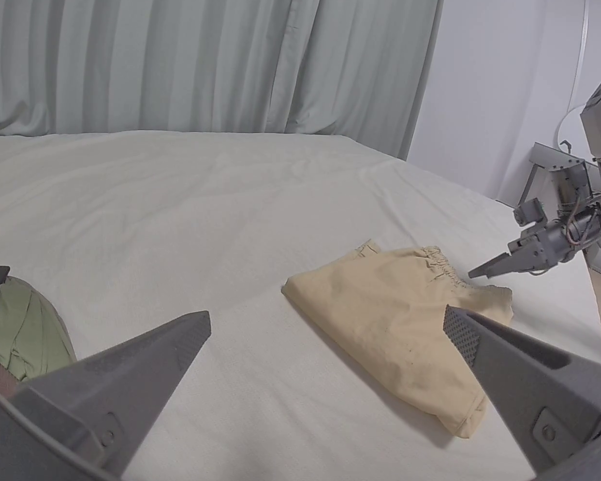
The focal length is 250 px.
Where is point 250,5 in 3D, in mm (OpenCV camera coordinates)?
(-254, -1027, 810)

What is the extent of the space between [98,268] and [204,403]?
0.739ft

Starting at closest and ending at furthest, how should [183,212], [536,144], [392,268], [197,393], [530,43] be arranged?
[197,393], [392,268], [183,212], [530,43], [536,144]

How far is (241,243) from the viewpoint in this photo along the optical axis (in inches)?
15.94

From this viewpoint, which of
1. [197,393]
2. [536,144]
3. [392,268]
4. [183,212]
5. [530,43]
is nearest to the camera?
[197,393]

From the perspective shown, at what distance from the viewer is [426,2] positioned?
120.1 centimetres

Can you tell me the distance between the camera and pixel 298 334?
0.28 meters

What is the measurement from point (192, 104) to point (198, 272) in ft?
3.17

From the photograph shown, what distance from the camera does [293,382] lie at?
9.37 inches

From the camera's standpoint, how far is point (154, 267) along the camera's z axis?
320 mm

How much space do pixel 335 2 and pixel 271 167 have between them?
107.9 centimetres

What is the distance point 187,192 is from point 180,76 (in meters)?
0.71

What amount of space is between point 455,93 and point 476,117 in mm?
268

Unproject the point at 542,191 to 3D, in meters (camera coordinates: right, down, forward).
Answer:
(2.211, -0.336, 1.668)

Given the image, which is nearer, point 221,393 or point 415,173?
point 221,393

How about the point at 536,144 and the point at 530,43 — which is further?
the point at 536,144

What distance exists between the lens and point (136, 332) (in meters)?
0.24

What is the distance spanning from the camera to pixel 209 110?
1.01m

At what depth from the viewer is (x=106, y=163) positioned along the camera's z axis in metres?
0.55

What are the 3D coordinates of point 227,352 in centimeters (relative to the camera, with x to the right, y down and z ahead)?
(-7.4, 11.6, 25.1)

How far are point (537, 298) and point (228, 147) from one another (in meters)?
1.00

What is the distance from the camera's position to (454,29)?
1309 millimetres
